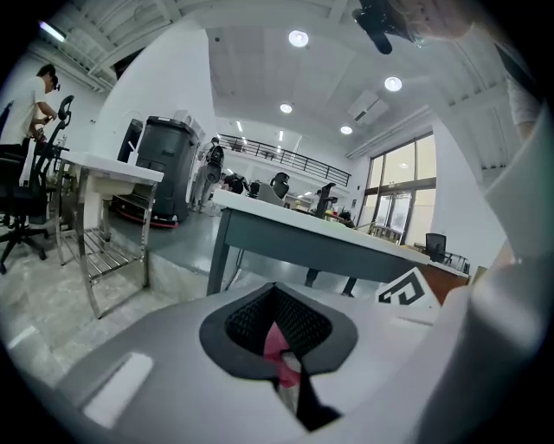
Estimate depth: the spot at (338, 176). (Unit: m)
About 6.39 meters.
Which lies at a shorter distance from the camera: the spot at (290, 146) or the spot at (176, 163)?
The spot at (176, 163).
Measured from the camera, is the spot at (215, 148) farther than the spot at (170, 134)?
Yes.
